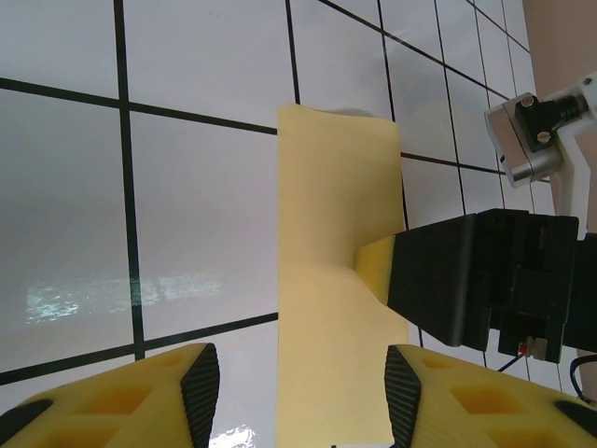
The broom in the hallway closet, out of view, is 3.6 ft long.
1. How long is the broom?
3.6 ft
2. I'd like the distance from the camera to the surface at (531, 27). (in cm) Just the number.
60.5
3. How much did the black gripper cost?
The photo doesn't show what the gripper cost, so I can't tell.
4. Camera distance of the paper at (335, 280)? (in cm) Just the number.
22.2
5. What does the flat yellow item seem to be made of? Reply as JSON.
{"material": "paper"}
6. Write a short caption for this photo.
Robot grippers reach toward a pale yellow sheet on a white tiled surface.
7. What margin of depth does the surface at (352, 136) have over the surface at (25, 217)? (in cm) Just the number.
12.3
